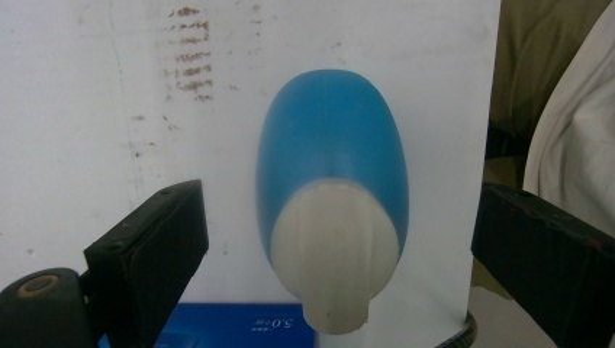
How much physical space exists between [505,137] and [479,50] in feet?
0.798

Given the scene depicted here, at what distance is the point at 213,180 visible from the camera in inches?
10.75

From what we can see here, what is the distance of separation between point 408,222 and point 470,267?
0.239ft

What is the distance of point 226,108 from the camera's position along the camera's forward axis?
259 millimetres

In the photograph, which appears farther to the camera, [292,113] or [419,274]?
[419,274]

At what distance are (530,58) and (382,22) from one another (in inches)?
8.10

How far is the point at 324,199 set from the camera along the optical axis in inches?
3.05

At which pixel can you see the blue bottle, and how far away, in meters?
[329,166], 0.090 meters

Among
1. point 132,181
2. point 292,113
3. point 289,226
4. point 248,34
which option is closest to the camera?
point 289,226

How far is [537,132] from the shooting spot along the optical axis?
0.345 metres

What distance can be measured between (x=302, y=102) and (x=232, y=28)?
0.178 meters

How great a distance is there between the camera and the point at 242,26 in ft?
0.802

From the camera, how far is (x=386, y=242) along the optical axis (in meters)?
0.078

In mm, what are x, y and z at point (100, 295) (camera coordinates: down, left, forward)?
(24, 41, 62)

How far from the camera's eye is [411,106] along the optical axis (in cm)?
25.2

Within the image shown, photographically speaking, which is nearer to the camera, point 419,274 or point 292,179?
point 292,179

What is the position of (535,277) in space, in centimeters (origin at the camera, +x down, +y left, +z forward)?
(2.4, -5.4, 7.3)

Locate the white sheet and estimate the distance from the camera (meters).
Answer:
(89,145), 0.272 meters

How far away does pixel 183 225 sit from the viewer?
0.084m
